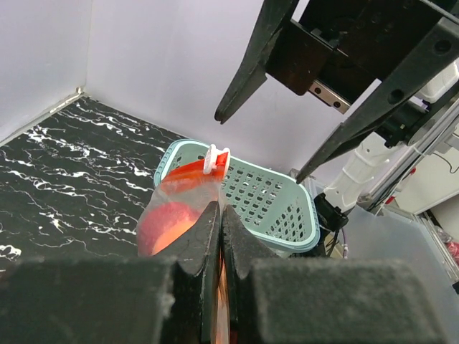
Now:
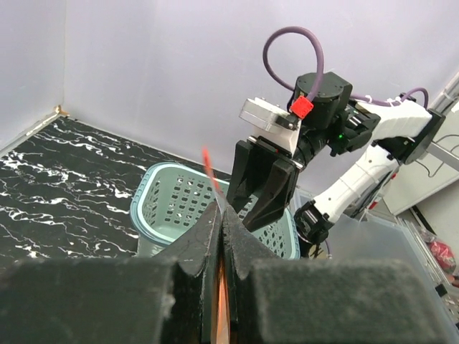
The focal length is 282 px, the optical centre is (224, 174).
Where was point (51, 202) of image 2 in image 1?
[73, 175]
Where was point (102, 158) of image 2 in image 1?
[122, 137]
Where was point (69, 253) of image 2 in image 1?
[89, 223]
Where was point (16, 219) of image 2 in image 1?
[40, 188]
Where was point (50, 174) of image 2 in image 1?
[72, 149]
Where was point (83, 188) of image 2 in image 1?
[104, 164]
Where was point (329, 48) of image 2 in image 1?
hidden
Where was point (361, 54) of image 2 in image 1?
hidden
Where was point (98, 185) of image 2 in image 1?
[118, 162]
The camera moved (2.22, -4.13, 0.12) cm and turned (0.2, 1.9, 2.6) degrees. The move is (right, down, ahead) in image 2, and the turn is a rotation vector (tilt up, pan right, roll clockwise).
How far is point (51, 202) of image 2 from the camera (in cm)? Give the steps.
In image 1: (73, 175)
Lens distortion: small
Without the rotation = (73, 175) rotated by (-0.2, -1.9, -2.6) degrees = (61, 183)
Disparity in y = 183 - 202 = -19 px
Pixels from centre = 183 - 174 = 9 px
Depth = (focal length · move down - pixels from centre · move ahead) / disparity = (282 · (-4.13) - 9 · 0.12) / (-19) = (-1164.66 - 1.08) / (-19) = -1165.74 / (-19) = 61.4 cm
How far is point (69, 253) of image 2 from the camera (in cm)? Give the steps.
In image 1: (89, 223)
Lens distortion: small
Without the rotation = (89, 223) rotated by (-0.2, -1.9, -2.6) degrees = (80, 231)
Disparity in y = 231 - 253 = -22 px
Pixels from centre = 231 - 174 = 57 px
Depth = (focal length · move down - pixels from centre · move ahead) / disparity = (282 · (-4.13) - 57 · 0.12) / (-22) = (-1164.66 - 6.84) / (-22) = -1171.5 / (-22) = 53.2 cm
